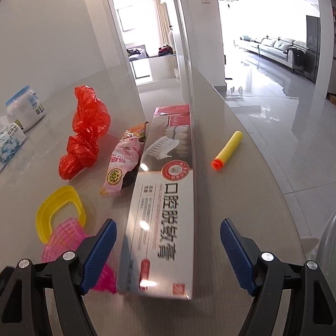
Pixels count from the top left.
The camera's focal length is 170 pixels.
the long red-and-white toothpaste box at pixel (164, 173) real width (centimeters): 5.2
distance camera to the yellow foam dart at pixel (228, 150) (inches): 7.6
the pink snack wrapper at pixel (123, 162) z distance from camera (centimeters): 18.9
